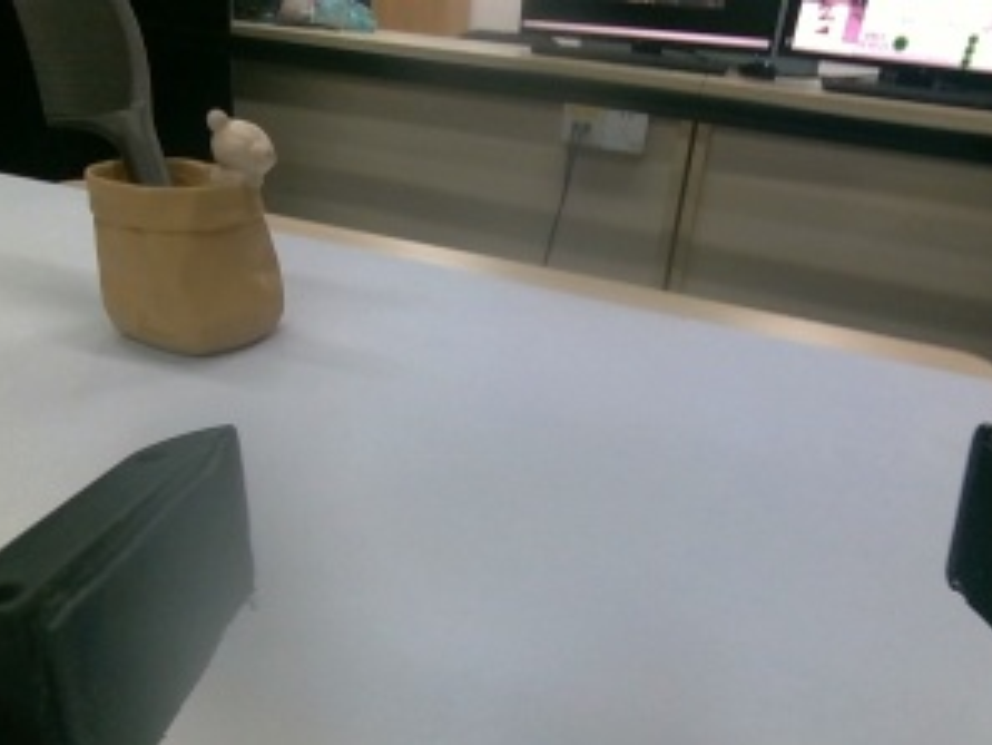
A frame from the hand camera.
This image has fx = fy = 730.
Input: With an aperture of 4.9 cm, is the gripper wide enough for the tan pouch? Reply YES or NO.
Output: NO
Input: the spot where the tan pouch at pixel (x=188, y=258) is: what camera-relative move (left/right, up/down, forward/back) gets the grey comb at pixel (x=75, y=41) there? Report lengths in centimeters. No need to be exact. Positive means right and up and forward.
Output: +7, -11, -3
